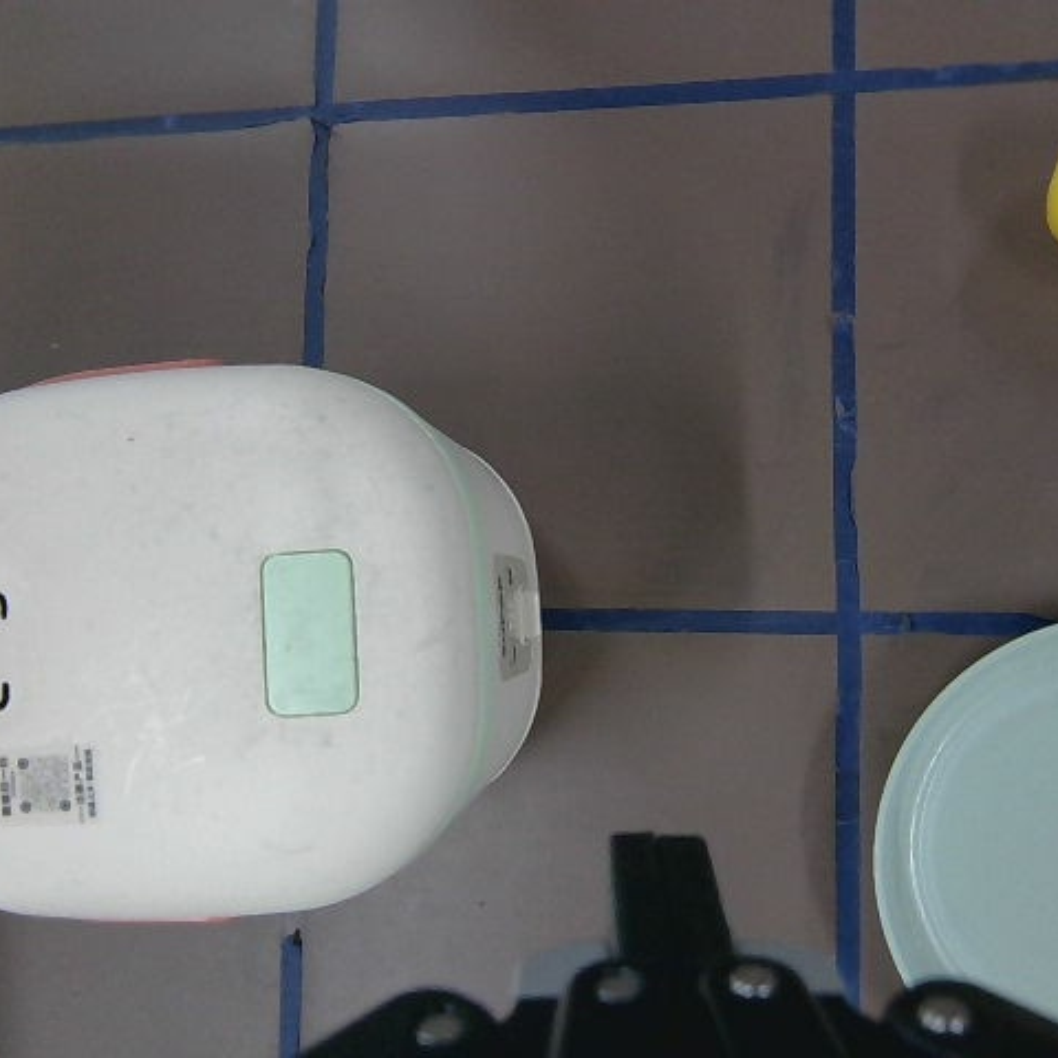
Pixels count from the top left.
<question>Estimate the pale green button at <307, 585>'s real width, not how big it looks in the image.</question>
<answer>Somewhere near 2.5 cm.</answer>
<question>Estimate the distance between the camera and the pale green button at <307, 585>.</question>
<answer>Somewhere near 28.2 cm.</answer>
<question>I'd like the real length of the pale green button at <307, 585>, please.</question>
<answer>I'd say 4.5 cm.</answer>
